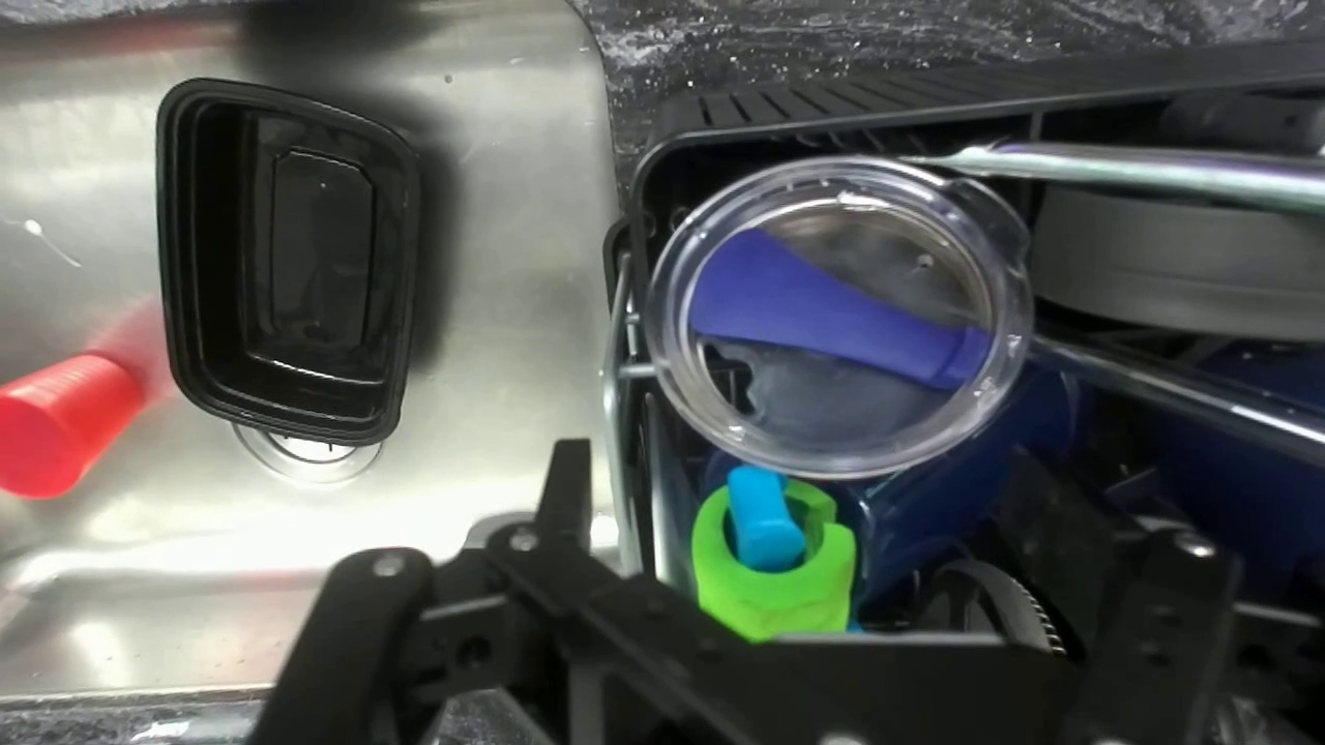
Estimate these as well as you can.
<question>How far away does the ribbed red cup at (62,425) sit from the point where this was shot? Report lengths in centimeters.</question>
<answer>~48.7 cm.</answer>
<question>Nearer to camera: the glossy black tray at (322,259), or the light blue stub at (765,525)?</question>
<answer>The light blue stub.</answer>
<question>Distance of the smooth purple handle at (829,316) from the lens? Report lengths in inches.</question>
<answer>~7.2 in.</answer>
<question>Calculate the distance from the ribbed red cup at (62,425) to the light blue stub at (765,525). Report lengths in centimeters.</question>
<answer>~52.1 cm.</answer>
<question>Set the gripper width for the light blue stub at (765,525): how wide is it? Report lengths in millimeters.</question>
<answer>~14 mm.</answer>
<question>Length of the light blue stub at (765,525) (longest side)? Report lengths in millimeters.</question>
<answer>~23 mm.</answer>
